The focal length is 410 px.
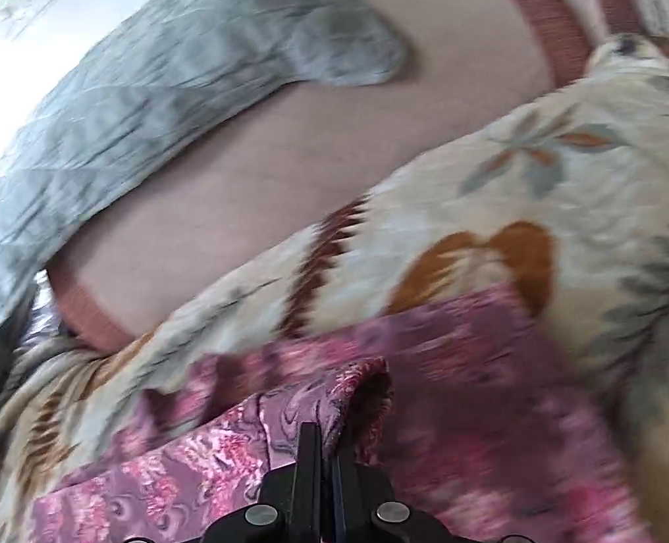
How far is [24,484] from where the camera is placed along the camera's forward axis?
0.315m

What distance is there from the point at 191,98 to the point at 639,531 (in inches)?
15.94

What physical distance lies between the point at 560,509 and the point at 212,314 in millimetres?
324

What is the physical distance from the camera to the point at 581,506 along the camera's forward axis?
0.368 feet

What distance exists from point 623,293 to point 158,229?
41.8 centimetres

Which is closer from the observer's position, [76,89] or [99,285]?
[76,89]

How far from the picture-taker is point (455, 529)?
13.2cm

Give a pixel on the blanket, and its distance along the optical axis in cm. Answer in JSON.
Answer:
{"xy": [641, 220], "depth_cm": 19.8}

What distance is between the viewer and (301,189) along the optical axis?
40.8cm

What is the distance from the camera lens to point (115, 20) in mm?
514

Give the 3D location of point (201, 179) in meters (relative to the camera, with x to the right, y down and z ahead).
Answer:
(-0.133, -0.096, 0.393)

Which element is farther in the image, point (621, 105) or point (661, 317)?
point (621, 105)

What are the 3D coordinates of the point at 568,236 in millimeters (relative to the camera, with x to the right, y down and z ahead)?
(144, -26, 222)

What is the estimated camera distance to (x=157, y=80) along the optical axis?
1.002 ft

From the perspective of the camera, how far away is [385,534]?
0.066 meters

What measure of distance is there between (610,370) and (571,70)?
14.78 inches

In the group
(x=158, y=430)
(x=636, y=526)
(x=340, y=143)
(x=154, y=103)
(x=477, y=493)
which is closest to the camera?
(x=636, y=526)

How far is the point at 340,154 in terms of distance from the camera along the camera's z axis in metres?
0.396
